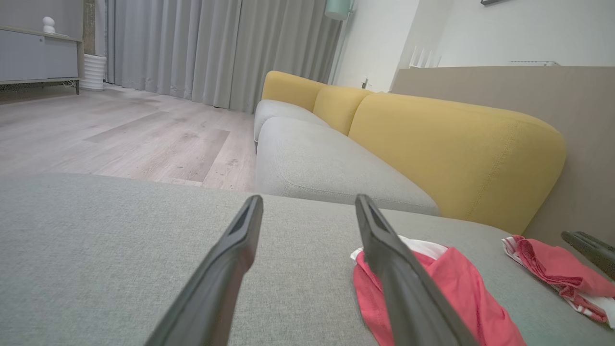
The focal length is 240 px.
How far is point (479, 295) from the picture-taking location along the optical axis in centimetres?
24.2

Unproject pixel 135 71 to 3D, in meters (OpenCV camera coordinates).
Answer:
(-2.214, -1.450, 2.944)

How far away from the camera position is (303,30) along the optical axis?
123.83 inches

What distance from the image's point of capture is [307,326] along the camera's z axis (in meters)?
0.201

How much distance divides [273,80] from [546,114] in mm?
2336

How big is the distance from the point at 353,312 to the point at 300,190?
1.335 ft

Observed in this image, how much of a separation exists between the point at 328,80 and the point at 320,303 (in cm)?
366.7

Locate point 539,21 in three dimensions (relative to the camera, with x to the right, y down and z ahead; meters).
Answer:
(1.131, -0.791, 1.065)

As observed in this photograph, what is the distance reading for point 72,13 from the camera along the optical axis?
2.056 m

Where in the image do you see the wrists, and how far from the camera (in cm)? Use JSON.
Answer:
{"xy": [552, 265], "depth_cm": 37.1}

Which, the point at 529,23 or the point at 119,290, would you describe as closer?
the point at 119,290

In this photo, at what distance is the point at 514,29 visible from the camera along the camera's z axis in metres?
1.189

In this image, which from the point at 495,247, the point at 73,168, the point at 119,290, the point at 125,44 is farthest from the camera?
the point at 125,44

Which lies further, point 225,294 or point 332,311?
point 332,311

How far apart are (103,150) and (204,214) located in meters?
1.334

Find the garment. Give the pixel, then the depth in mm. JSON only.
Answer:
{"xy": [456, 283], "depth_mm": 244}

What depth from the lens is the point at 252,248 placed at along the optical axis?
8.5 cm

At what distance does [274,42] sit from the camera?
123.33 inches

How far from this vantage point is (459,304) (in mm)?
223
